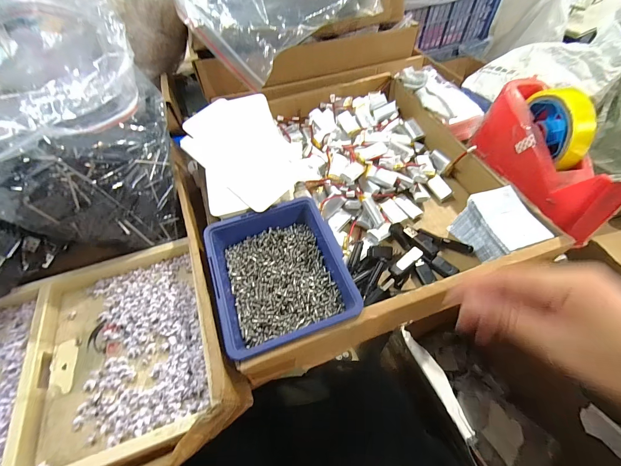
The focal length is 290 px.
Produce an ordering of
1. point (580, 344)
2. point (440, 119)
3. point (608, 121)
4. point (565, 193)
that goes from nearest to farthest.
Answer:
point (580, 344), point (565, 193), point (440, 119), point (608, 121)

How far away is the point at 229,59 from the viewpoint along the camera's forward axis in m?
0.396

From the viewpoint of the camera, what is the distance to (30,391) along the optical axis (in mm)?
253

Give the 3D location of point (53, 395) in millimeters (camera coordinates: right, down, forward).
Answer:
(-236, 150, 264)

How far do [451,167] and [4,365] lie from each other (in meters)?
0.554

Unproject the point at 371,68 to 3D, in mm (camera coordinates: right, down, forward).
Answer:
(109, -291, 507)

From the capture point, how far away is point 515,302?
189 mm

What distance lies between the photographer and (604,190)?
0.266 meters

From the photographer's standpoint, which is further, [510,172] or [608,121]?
[608,121]

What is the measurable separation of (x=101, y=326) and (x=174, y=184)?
17.2 cm

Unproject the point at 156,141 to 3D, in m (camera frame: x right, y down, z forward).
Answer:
(-0.175, -0.104, 0.325)

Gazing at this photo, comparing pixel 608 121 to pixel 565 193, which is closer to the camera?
pixel 565 193

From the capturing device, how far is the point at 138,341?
0.288 meters

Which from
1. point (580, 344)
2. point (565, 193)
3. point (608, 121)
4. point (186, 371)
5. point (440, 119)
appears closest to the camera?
point (580, 344)

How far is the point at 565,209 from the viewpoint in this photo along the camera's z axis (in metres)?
0.299

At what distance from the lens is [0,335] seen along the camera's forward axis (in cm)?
29.9

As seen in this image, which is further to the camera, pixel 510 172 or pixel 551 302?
pixel 510 172

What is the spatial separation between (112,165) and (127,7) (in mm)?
334

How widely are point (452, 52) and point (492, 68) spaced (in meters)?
0.460

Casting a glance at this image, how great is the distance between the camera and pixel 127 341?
0.947 ft

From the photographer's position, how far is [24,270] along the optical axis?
30.8 centimetres

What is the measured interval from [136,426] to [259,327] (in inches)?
5.06

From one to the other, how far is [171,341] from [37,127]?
21.4 centimetres
